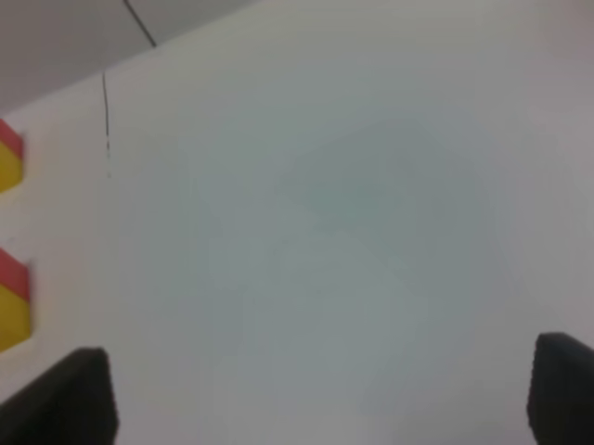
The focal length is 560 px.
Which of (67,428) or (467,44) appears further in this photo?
(467,44)

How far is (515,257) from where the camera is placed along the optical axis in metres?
0.40

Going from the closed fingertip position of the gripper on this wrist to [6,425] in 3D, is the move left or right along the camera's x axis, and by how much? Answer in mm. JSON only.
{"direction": "left", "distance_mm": 47}

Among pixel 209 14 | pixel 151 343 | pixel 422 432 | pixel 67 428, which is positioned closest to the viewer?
pixel 67 428

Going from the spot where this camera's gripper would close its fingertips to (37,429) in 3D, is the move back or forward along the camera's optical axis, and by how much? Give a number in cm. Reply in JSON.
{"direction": "back", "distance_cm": 3.1}

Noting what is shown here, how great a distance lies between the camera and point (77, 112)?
660 millimetres

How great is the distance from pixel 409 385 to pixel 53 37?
0.57 m

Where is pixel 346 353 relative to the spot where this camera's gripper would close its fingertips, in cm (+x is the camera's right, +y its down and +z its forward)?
(3.1, 6.1, 27.6)

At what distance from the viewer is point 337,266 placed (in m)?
0.44

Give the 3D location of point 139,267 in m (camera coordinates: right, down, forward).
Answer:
(-0.138, 0.038, 0.492)

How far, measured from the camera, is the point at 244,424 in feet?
1.26

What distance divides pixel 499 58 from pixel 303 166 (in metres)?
0.21

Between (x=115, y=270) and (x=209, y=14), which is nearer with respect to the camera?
(x=115, y=270)

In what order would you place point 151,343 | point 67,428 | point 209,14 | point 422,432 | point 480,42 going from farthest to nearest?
point 209,14
point 480,42
point 151,343
point 422,432
point 67,428

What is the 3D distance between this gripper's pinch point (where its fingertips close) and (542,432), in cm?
4.8

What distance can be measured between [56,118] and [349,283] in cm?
43.0

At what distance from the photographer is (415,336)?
1.280 ft

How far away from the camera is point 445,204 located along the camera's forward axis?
0.44m

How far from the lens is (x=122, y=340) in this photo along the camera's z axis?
0.45m

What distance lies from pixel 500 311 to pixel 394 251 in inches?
3.49

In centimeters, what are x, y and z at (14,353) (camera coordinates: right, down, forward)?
(-23.1, 10.6, 46.4)

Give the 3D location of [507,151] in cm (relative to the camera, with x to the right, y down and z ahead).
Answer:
(16.7, -5.8, 45.7)

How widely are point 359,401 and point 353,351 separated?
35mm

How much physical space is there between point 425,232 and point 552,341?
32.9cm

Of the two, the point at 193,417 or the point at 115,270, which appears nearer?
the point at 193,417

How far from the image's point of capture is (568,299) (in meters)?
0.37

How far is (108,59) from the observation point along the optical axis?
2.316ft
